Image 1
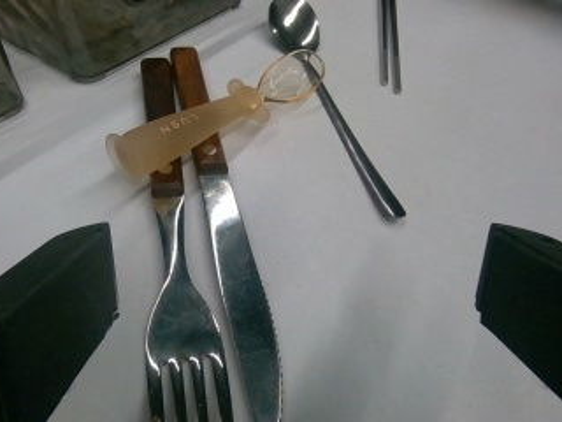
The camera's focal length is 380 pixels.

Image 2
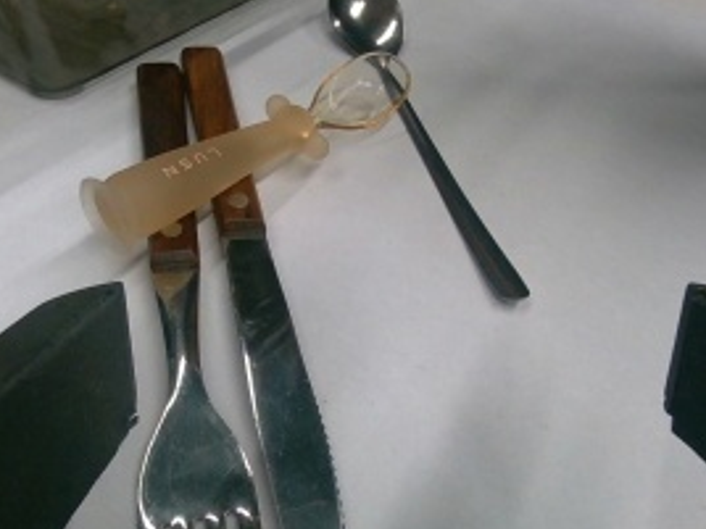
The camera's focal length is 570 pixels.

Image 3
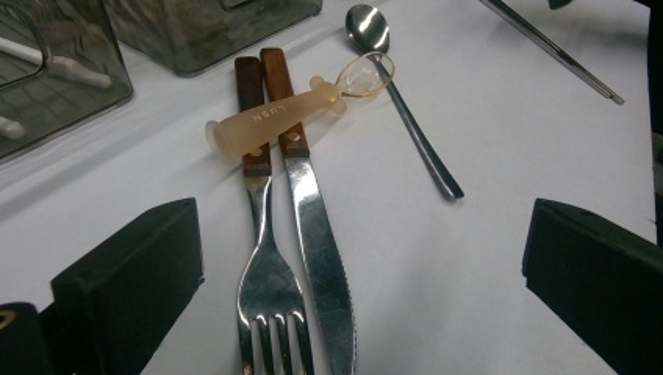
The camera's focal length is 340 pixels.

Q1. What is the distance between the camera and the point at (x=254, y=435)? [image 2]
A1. 133 millimetres.

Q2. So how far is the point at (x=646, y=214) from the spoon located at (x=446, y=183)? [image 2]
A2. 76 millimetres.

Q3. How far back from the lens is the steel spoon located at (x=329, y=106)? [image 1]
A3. 217 millimetres.

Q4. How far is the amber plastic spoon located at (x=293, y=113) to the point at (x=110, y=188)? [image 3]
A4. 91 millimetres.

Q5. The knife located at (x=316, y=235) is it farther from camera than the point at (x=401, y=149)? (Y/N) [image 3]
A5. N.

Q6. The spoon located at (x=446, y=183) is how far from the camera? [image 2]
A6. 203 millimetres.

